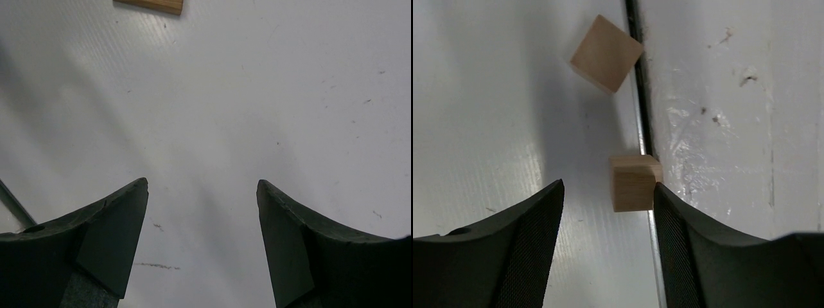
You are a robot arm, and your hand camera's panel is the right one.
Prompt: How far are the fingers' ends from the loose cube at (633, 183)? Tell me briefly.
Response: Measured from the fingertips, the loose cube at (633, 183) is 16 millimetres away.

